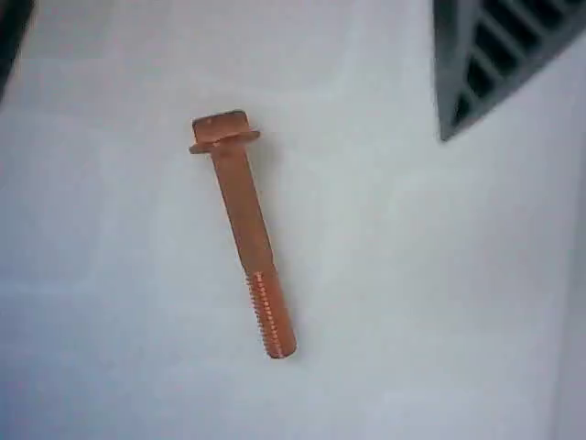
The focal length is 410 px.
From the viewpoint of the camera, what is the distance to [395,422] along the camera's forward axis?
23.3cm

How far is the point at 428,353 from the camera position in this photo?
24.0 cm

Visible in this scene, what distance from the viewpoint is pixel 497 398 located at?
0.235 metres

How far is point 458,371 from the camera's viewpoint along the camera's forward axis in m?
0.238

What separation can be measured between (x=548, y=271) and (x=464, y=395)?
8.7 centimetres

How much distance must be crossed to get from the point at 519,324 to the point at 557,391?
0.042 metres

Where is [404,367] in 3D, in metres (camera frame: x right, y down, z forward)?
(0.064, 0.085, 0.239)

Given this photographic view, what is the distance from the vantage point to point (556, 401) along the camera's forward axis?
0.233m

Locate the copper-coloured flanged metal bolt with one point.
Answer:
(244,228)

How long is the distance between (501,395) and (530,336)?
3.8cm

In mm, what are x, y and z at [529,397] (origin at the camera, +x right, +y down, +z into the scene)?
(134, 101, 234)

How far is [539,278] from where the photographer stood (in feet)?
0.803

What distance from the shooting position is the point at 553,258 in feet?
0.807

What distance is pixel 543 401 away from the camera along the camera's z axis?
0.766 ft
